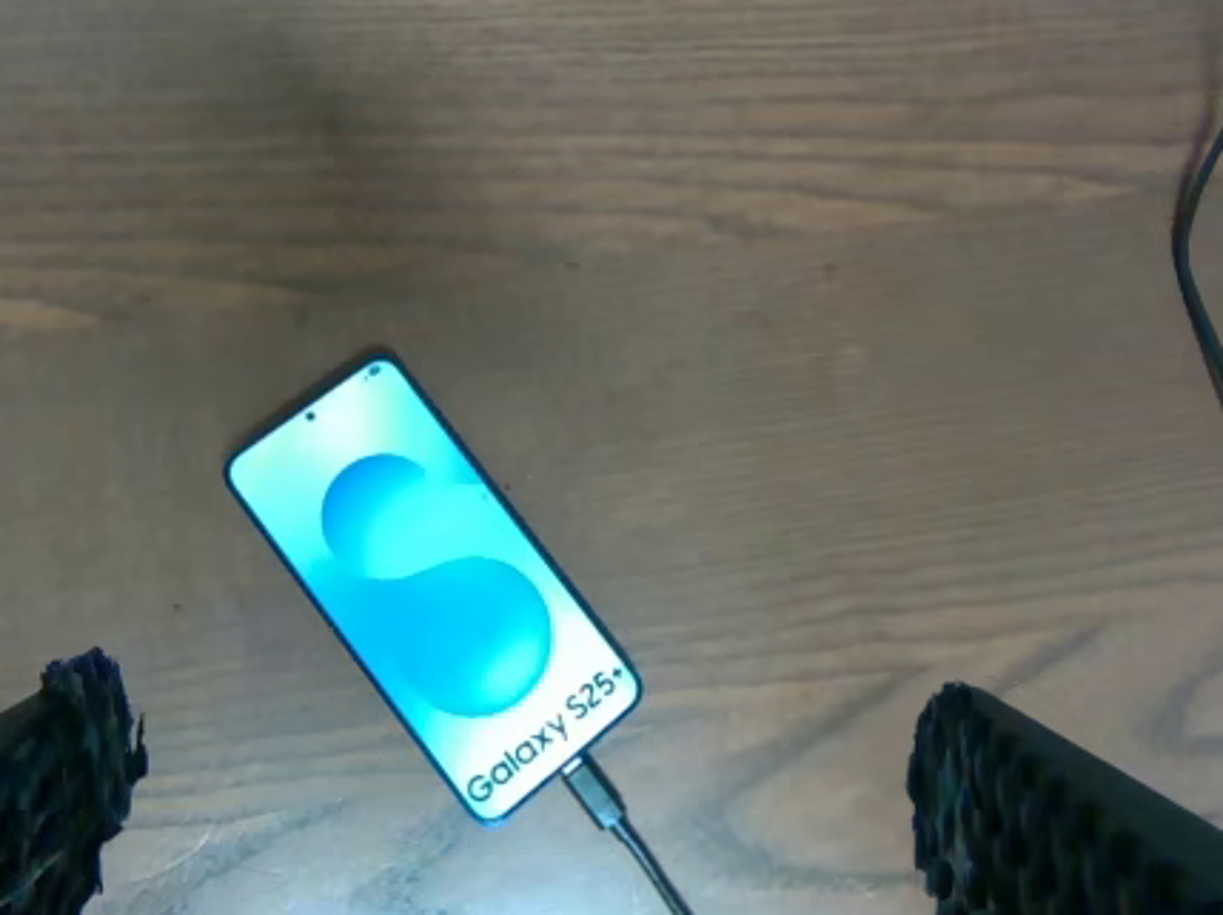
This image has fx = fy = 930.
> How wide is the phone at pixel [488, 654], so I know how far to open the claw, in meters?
about 0.07 meters
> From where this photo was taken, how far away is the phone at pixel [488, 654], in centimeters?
about 32 centimeters
